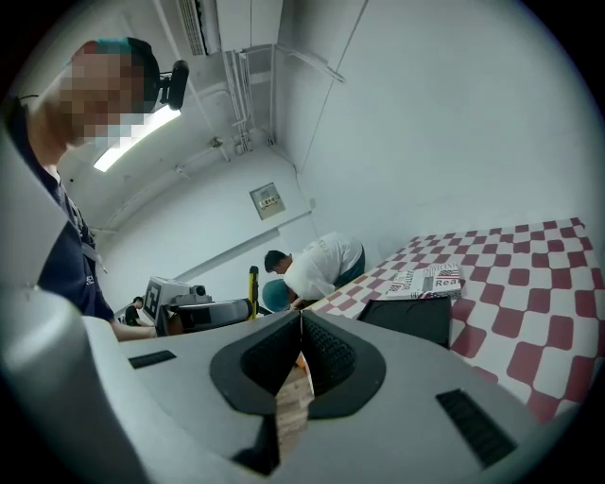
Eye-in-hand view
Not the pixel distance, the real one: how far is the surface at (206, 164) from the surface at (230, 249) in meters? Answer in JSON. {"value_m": 1.66}
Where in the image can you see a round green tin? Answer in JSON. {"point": null}
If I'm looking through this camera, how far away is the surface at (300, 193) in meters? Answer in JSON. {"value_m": 2.54}
